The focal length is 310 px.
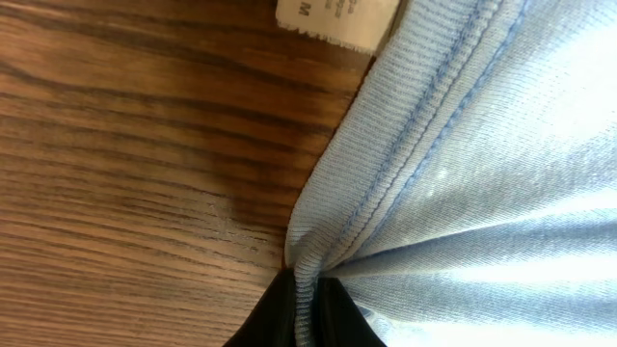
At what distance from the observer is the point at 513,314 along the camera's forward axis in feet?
0.338

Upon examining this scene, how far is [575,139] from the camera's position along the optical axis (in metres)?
0.076

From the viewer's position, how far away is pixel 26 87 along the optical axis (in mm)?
71

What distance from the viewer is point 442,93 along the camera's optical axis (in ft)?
0.239

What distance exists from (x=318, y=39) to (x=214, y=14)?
0.073 ft

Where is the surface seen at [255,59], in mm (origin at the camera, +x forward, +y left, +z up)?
(69, 12, 25)

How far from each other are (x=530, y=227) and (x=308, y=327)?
69mm

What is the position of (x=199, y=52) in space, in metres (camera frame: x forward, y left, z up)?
(0.068, 0.024, 0.027)

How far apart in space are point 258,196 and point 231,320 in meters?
0.051

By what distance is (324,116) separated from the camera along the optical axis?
74mm

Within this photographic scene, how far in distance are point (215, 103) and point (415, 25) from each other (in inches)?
1.88

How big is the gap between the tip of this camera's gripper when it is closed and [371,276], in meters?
0.020

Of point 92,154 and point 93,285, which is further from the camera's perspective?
point 93,285

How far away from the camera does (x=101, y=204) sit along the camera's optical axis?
8.6cm

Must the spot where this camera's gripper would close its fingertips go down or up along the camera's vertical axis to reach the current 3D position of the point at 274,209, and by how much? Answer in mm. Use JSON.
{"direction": "up", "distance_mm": 24}

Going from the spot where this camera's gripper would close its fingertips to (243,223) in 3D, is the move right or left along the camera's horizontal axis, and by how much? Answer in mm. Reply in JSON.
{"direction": "left", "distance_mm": 18}

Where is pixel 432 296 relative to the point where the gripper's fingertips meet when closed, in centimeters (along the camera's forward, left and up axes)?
(0.4, -4.0, -0.5)

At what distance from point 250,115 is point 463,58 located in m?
0.050

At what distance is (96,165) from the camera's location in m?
0.080

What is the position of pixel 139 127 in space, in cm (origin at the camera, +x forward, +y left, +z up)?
(7.6, 4.1, 1.1)

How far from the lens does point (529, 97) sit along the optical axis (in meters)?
0.073

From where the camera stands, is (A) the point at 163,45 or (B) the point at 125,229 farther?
(B) the point at 125,229

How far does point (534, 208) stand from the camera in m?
0.084

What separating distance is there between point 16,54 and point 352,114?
0.248 ft
